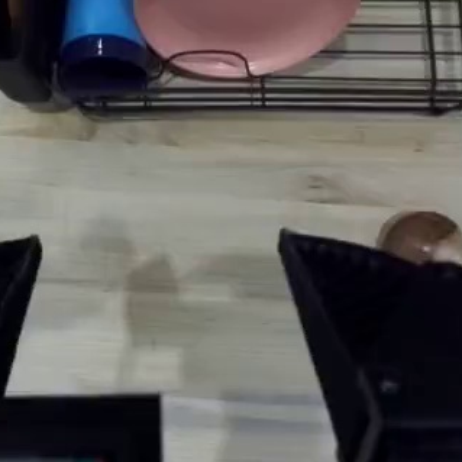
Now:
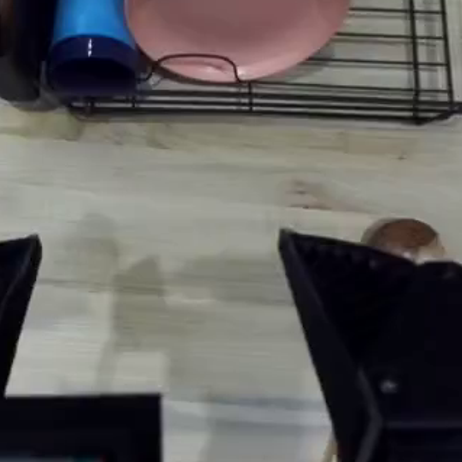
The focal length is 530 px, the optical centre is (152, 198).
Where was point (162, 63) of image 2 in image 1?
[173, 60]
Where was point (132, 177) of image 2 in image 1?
[145, 175]
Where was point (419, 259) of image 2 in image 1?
[433, 255]
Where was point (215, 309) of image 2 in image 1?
[231, 306]
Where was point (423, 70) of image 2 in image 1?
[440, 59]
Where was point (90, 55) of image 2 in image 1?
[100, 55]
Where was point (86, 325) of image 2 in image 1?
[102, 324]
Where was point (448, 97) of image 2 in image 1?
out of view
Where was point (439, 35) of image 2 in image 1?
[456, 23]
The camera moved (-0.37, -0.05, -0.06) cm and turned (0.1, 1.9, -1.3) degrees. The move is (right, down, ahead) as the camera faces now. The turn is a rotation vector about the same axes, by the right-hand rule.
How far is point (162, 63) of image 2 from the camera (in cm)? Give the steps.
Match in image 1: (173, 60)
Lens distortion: small
With the camera's turn undone = (173, 60) rotated by (-0.1, -1.9, 1.3) degrees = (159, 61)
Shift in x = 159 - 162 = -3 px, too small to triangulate
Depth by eye ≈ 47.3 cm
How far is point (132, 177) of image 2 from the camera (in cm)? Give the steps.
Match in image 1: (145, 175)
Lens distortion: small
With the camera's turn undone = (145, 175) rotated by (-0.1, -1.9, 1.3) degrees = (128, 176)
Shift in x = 128 - 132 = -4 px, too small to triangulate
Depth by eye ≈ 49.7 cm
